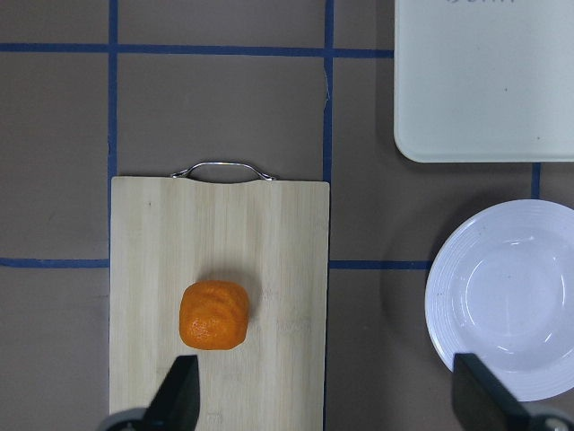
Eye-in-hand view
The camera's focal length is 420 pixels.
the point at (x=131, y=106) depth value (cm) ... 46.9
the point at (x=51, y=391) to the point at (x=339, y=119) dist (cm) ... 45.7
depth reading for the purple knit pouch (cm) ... Purple knit pouch not visible
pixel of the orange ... (x=215, y=315)
